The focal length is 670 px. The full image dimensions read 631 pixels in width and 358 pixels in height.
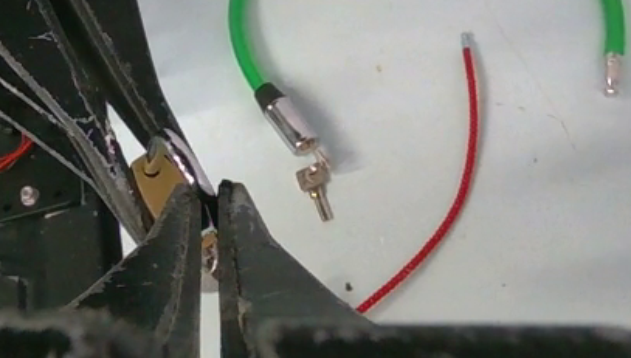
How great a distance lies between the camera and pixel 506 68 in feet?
1.612

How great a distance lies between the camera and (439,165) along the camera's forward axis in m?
0.465

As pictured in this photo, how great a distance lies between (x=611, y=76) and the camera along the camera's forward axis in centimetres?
47.1

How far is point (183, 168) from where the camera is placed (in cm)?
17.8

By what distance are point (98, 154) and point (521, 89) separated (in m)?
0.374

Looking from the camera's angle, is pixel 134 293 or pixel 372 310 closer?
pixel 134 293

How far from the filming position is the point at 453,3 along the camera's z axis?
51.9 cm

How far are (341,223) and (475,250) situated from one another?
0.084m

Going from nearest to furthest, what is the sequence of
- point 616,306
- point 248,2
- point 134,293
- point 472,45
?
point 134,293
point 616,306
point 472,45
point 248,2

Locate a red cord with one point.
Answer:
[472, 132]

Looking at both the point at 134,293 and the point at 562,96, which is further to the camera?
the point at 562,96

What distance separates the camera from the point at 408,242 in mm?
445

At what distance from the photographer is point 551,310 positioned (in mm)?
421

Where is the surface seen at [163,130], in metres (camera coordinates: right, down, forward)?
(-0.041, -0.013, 0.177)

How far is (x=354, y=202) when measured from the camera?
459 mm

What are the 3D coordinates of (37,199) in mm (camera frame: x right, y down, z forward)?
(-202, 16, 466)

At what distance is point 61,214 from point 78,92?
1.080ft

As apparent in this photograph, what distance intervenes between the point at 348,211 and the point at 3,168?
0.258m
